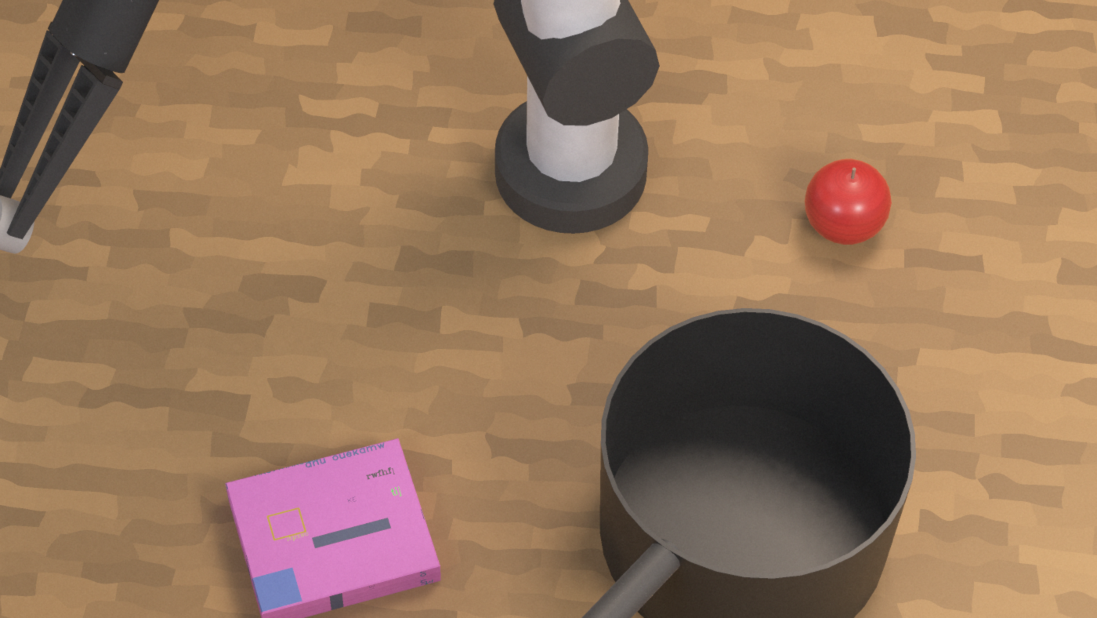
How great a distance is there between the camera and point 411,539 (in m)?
1.618

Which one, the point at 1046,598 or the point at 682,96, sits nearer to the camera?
the point at 1046,598

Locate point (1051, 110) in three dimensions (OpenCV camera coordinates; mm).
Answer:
(381, -150, 1858)

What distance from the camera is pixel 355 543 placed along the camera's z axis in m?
1.616

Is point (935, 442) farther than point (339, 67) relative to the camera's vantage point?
No

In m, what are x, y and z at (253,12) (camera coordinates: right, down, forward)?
(-0.229, -0.230, 1.902)

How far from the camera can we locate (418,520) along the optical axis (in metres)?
1.626

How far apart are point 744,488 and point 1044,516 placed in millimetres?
203

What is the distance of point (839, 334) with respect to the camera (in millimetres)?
1602

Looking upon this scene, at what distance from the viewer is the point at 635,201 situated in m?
1.791

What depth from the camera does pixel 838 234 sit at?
5.752ft

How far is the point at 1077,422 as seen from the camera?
170.2cm

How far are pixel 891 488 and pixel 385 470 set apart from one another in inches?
13.25

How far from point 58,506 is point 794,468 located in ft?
1.635

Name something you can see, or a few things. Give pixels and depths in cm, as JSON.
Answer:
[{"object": "box", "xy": [333, 532], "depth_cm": 162.0}]

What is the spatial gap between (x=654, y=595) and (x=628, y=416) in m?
0.129

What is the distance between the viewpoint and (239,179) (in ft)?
5.938

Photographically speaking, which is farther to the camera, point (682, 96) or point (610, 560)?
point (682, 96)
